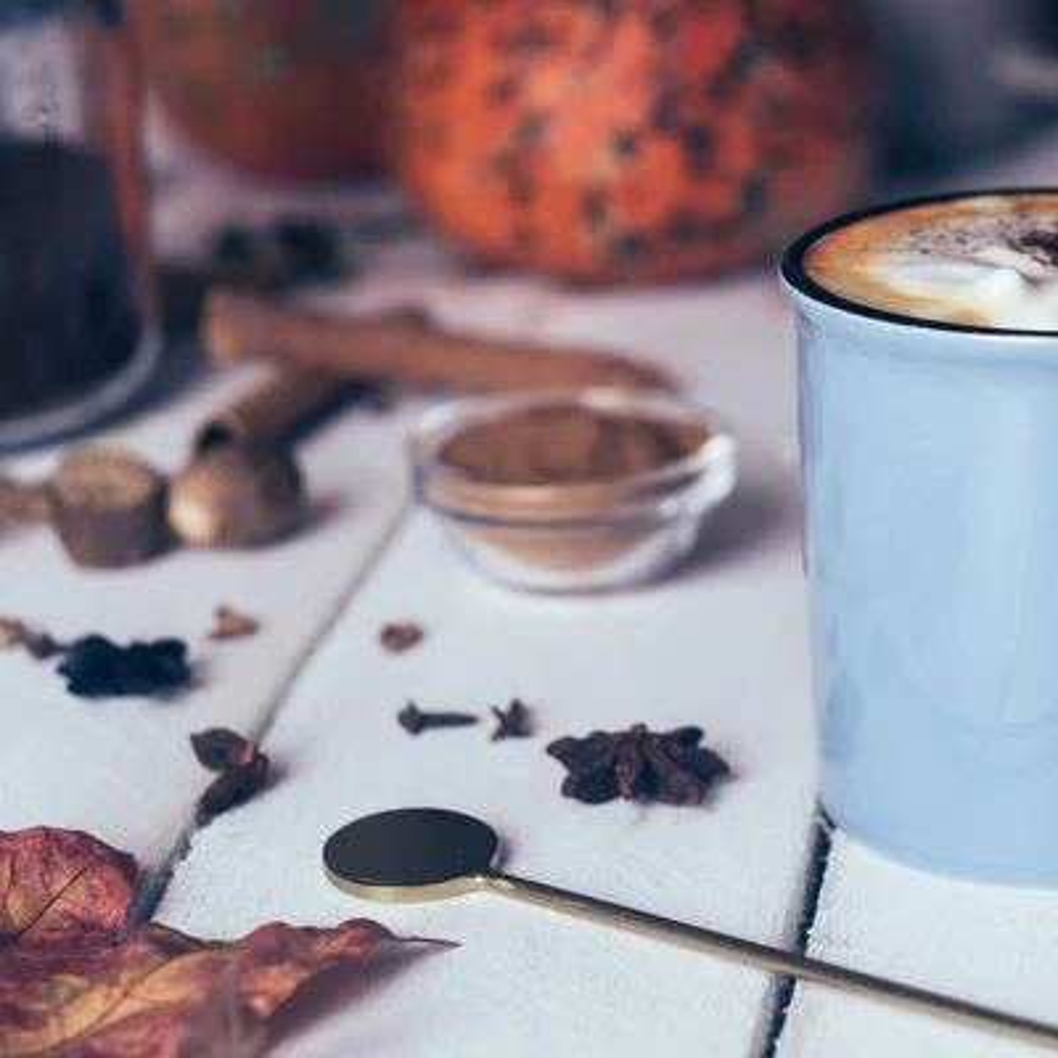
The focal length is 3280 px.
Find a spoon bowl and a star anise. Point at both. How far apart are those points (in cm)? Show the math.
Spoon bowl: pixel (411, 855), depth: about 48.6 cm
Star anise: pixel (638, 765), depth: about 50.4 cm
Offset across the image: about 3.5 cm
Depth offset = 50.4 - 48.6 = 1.8 cm
Distance = sqrt(offset across the image^2 + depth offset^2) = sqrt(3.5^2 + 1.8^2) = 3.9 cm
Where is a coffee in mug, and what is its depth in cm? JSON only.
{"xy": [1038, 257], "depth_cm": 47.6}
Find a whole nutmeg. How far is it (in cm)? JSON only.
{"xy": [236, 498], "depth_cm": 59.8}
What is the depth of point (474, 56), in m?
0.733
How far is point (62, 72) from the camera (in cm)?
66.1
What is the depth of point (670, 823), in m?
0.499
